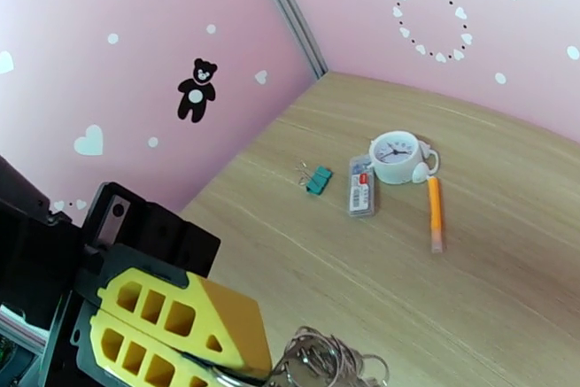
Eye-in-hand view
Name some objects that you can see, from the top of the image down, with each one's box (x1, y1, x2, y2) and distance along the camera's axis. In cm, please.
- white alarm clock: [369, 130, 439, 184], 56.7 cm
- teal binder clip: [297, 162, 332, 195], 65.4 cm
- orange marker: [428, 176, 444, 253], 53.0 cm

